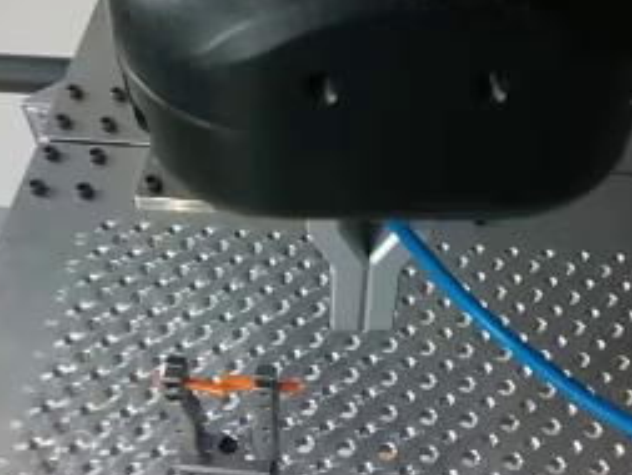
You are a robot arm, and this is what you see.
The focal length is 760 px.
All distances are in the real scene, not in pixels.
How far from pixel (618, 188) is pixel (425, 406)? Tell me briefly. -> Approximately 0.201 metres.
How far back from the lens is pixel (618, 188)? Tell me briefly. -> Maybe 0.477 metres.
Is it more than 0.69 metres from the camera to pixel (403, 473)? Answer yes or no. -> no
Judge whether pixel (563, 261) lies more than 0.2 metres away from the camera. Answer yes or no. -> yes
